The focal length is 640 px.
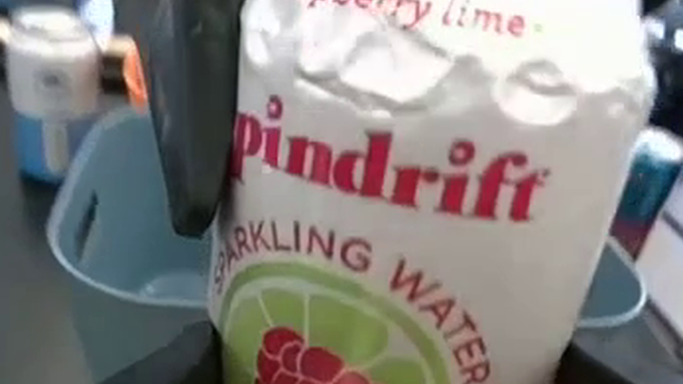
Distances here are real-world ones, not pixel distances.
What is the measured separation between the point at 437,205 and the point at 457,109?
0.012 m

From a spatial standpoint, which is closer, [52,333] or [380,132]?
[380,132]

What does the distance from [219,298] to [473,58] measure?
5.3cm

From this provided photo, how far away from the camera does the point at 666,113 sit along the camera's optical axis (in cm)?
85.4

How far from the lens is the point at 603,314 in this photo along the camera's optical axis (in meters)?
0.340

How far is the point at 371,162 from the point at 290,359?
32 mm

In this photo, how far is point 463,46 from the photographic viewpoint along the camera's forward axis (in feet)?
0.246

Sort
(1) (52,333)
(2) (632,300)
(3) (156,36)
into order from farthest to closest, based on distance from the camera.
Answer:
(1) (52,333)
(2) (632,300)
(3) (156,36)

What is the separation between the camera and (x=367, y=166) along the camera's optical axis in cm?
7.8

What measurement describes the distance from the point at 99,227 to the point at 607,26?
0.981 ft

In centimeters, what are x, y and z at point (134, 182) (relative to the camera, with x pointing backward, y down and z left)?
(-37.0, -0.5, 12.0)

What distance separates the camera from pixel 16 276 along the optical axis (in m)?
0.416

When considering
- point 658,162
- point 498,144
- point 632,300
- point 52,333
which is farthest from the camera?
point 658,162

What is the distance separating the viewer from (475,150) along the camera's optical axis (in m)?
0.076

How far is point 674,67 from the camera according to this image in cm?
83.8

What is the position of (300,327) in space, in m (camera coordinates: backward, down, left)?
(-0.087, 0.019, 0.006)

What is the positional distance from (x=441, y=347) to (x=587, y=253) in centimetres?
2.5

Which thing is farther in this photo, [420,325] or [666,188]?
[666,188]

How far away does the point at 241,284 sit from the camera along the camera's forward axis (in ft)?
0.305

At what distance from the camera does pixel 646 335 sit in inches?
19.08

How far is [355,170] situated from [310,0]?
0.071 feet

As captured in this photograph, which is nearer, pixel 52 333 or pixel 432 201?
pixel 432 201

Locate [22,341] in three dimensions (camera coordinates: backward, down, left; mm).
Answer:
(-367, 89, 190)
